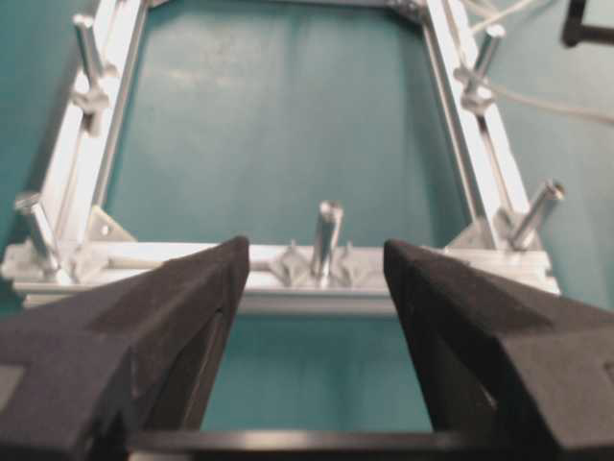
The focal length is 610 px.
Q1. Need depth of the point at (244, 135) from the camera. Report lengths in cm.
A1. Approximately 44.5 cm.

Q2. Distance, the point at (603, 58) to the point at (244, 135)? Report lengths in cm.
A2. Approximately 33.9 cm.

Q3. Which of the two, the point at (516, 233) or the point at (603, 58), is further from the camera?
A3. The point at (603, 58).

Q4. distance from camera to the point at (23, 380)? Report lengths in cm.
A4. Approximately 7.1 cm.

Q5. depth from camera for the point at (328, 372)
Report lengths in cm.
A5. Approximately 33.9 cm.

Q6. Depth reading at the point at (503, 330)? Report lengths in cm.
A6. Approximately 8.3 cm.

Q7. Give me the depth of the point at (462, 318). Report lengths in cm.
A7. Approximately 9.4 cm.

